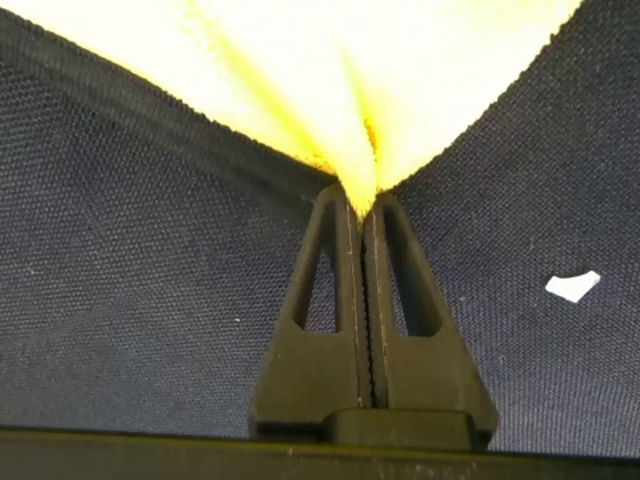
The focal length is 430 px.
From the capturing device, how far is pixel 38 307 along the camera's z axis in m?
0.15

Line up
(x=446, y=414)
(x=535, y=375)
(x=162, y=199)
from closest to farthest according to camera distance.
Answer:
(x=446, y=414) < (x=162, y=199) < (x=535, y=375)

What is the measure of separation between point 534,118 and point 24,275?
0.17 m

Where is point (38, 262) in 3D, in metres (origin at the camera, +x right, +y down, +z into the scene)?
(-0.097, 0.008, 0.145)

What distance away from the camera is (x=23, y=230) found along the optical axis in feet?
0.46

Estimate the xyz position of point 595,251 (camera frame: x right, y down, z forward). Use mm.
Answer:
(84, 3, 131)

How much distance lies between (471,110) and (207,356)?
0.12 m

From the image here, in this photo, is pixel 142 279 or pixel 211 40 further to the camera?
pixel 142 279

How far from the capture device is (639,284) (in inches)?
5.35

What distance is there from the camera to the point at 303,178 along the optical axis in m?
0.12

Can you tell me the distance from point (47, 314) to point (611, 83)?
0.628 feet

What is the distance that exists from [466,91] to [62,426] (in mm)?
207

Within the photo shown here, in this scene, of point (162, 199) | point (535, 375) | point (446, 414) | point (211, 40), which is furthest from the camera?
point (535, 375)

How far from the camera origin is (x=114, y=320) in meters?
0.15

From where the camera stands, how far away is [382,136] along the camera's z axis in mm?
111

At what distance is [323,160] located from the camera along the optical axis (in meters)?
0.11

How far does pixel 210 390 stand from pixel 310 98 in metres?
0.12

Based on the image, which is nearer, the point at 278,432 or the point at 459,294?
the point at 278,432

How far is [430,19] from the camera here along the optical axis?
9.9cm

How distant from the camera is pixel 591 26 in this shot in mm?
102

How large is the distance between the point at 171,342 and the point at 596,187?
5.82 inches

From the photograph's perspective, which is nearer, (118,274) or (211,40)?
(211,40)

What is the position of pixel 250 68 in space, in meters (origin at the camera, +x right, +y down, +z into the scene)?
(-0.017, -0.042, 0.105)
